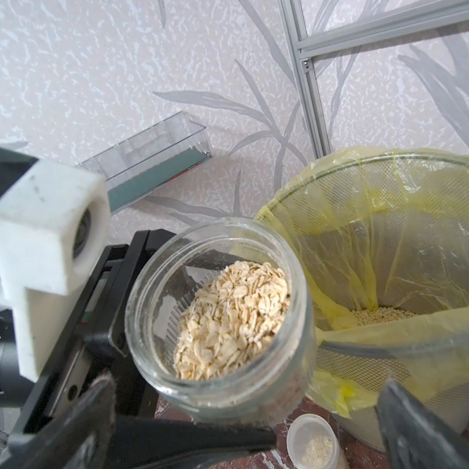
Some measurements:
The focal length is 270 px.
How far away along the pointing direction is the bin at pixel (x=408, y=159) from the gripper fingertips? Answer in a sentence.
Ignoring sideways offset, the bin is ahead of the fingertips along the tool axis by 26.7 cm.

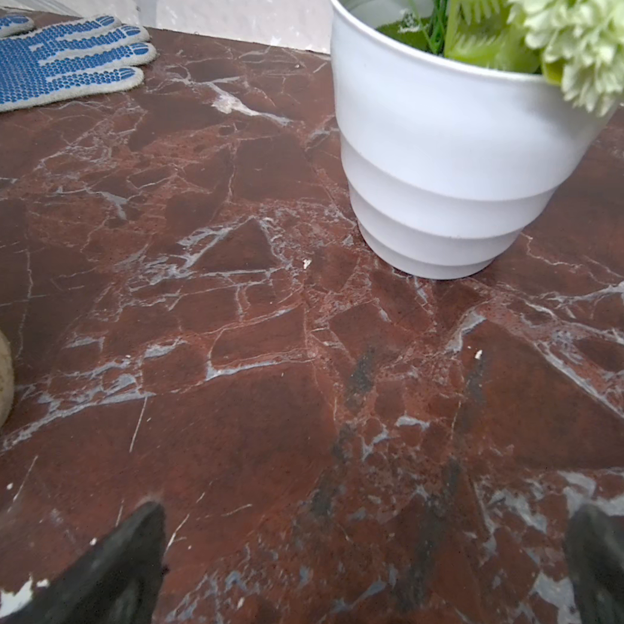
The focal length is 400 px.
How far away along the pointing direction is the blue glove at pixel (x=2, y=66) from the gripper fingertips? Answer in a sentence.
Ignoring sideways offset, the blue glove at pixel (x=2, y=66) is ahead of the fingertips along the tool axis by 28.8 cm.

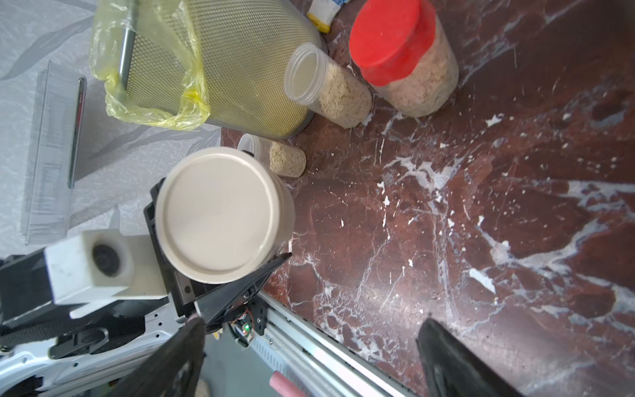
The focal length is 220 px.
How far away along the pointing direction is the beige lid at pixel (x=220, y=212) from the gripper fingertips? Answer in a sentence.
Ignoring sideways offset, the beige lid at pixel (x=220, y=212) is ahead of the fingertips along the tool axis by 6.0 cm.

